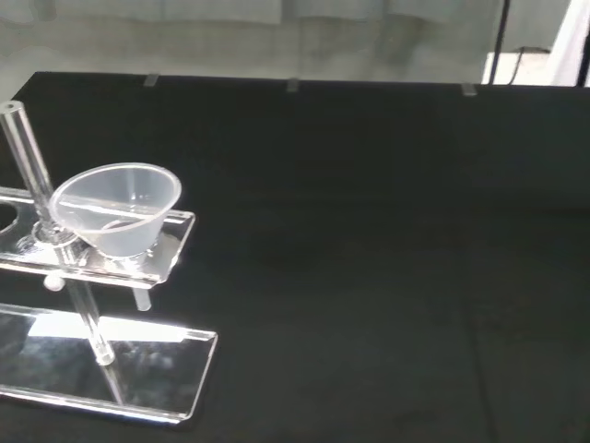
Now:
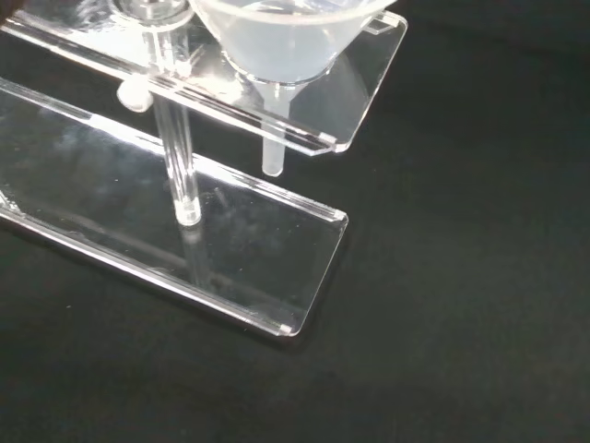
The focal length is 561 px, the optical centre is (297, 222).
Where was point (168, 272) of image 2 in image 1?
[95, 399]
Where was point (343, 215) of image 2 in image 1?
[214, 334]
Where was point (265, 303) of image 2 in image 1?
[166, 403]
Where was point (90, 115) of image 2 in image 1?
[31, 309]
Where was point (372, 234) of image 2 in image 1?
[235, 341]
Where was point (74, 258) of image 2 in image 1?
[28, 405]
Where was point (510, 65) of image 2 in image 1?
[315, 214]
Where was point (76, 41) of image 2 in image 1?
[18, 260]
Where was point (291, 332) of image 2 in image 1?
[186, 416]
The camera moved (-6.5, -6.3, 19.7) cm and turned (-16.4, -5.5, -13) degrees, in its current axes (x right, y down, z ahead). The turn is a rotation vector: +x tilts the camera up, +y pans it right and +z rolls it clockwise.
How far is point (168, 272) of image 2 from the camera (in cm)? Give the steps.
Same point in image 1: (95, 399)
Lens distortion: small
With the camera's turn undone = (95, 399) rotated by (16.4, 5.5, 13) degrees = (145, 191)
Parallax in y = 191 − 272 = -81 px
Pixels from centre = 191 − 222 = -31 px
Depth = (focal length × move down − pixels from centre × move ahead) / parallax = (561 × (-6.3) − (-31) × 19.7) / (-81) = (-3534.3 − (-610.7)) / (-81) = -2923.6 / (-81) = 36.1 cm
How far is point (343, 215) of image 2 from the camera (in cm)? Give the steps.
Same point in image 1: (214, 334)
Lens distortion: small
With the camera's turn undone = (214, 334) rotated by (16.4, 5.5, 13) degrees = (264, 158)
Parallax in x = 264 − 343 = -79 px
Pixels from centre = 264 − 297 = -33 px
Depth = (focal length × move right − pixels from centre × move ahead) / parallax = (561 × (-6.5) − (-33) × 19.7) / (-79) = (-3646.5 − (-650.1)) / (-79) = -2996.4 / (-79) = 37.9 cm
